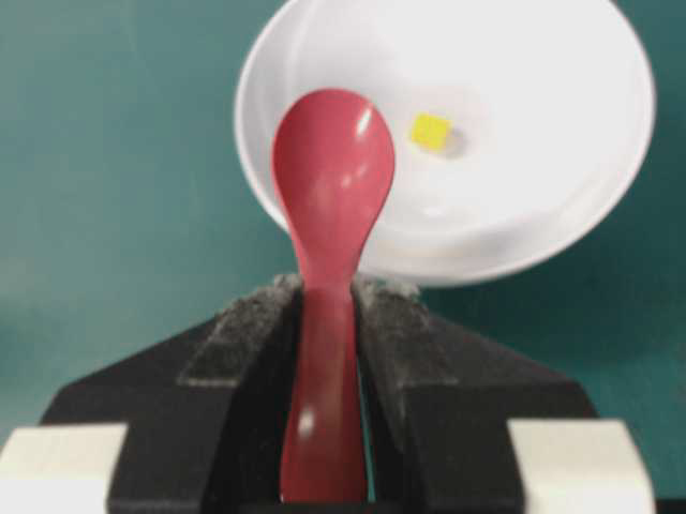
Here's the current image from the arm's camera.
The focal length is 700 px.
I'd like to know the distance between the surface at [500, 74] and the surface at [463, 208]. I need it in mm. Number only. 63
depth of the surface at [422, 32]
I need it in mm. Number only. 307
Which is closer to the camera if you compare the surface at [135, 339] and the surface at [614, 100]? surface at [614, 100]
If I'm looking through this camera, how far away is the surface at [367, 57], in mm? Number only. 309
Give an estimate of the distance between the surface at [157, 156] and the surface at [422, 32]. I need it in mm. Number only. 141
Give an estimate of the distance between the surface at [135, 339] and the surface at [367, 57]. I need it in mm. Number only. 162
